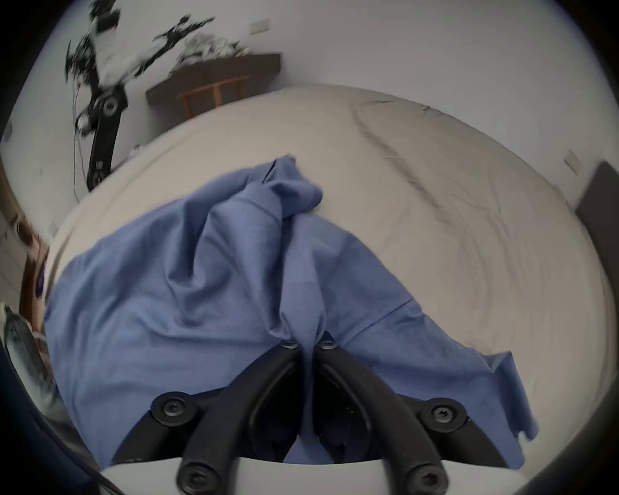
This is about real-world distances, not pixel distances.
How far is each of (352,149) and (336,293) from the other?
24.6cm

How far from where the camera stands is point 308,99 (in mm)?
548

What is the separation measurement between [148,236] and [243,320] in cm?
12.1

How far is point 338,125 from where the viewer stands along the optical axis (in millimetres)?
353

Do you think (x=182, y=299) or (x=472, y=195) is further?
(x=472, y=195)

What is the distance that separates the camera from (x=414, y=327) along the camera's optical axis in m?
0.116

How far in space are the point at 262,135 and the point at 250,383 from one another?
38.0 cm

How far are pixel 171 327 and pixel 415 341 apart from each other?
178 mm

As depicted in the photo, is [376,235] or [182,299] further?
[376,235]

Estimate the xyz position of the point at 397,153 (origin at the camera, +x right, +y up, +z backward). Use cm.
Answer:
(15.1, 16.1, -28.1)

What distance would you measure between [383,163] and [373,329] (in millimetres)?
238

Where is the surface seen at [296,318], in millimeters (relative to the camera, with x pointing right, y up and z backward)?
(-8, -40, -104)

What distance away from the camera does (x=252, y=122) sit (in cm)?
37.8

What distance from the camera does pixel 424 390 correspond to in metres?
0.092

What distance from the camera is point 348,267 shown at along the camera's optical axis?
0.141m

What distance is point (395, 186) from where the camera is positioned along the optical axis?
0.220 meters

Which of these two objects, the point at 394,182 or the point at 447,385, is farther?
the point at 394,182

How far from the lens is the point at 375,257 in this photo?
0.151m

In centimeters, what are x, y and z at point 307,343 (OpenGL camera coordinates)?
(-0.1, -5.2, -9.5)

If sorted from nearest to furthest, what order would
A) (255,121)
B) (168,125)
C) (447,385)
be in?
(447,385) → (255,121) → (168,125)

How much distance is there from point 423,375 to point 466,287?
9.3cm

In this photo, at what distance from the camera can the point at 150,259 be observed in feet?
0.451

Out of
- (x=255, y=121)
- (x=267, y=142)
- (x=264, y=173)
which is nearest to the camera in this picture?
(x=264, y=173)
